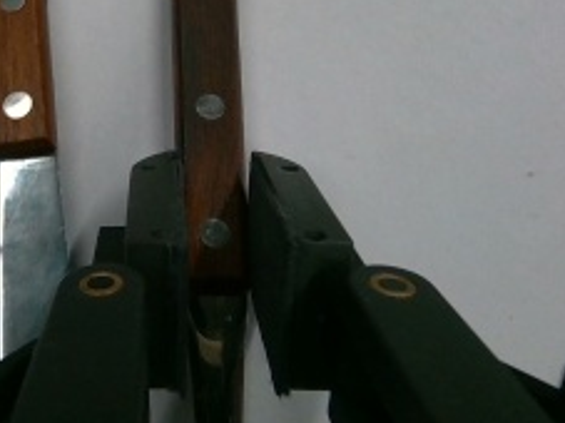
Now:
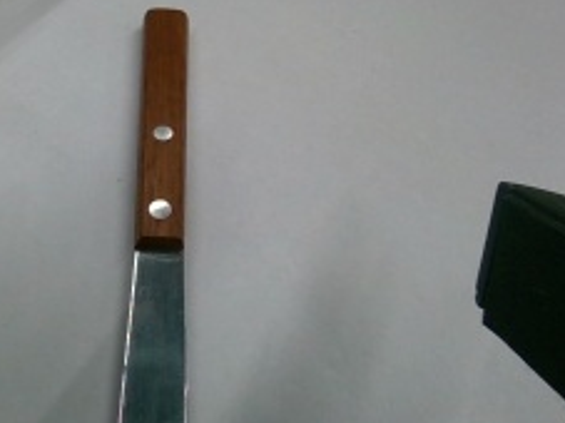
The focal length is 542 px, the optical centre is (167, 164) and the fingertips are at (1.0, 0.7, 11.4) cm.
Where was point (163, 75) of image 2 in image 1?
out of view
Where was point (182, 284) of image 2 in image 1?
[59, 194]
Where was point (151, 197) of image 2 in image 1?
[6, 90]
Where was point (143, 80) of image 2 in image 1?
out of view
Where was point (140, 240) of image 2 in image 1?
out of view
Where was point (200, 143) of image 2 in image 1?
[67, 4]
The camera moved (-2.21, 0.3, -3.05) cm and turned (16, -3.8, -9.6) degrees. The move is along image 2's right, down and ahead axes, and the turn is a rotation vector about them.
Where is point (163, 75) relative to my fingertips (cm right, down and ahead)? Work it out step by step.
In image 1: out of view, so can't triangulate
Depth ≈ 17.6 cm
Right of the camera = (x - centre x) × depth / focal length = (163 - 167) × 17.6 / 542 = -0.1 cm
Down from the camera = (y - centre y) × depth / focal length = (75 - 164) × 17.6 / 542 = -2.9 cm
Offset = (right, down, depth) - fingertips = (-0.1, -2.9, 17.6) - (1.0, 0.7, 11.4) = (-1.1, -3.6, 6.2) cm
Is that point where the fingertips would close? no
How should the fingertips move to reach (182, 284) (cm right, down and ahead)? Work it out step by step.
In image 1: (59, 194)
Lens distortion: small
Corrected for the turn = (59, 194) rotated by (-16, 3.8, 9.6) degrees = (75, 334)
Parallax in x = 75 - 182 = -107 px
Pixels from centre = 75 - 167 = -92 px
Depth = (focal length × move right - pixels from centre × move ahead) / parallax = (542 × (-2.21) - (-92) × (-3.05)) / (-107) = (-1197.82 - 280.6) / (-107) = -1478.42 / (-107) = 13.8 cm
Right of the camera = (x - centre x) × depth / focal length = (182 - 167) × 13.8 / 542 = 0.4 cm
Down from the camera = (y - centre y) × depth / focal length = (284 - 164) × 13.8 / 542 = 3.1 cm
Offset = (right, down, depth) - fingertips = (0.4, 3.1, 13.8) - (1.0, 0.7, 11.4) = (-0.6, 2.4, 2.4) cm
Is that point where the fingertips would close? no
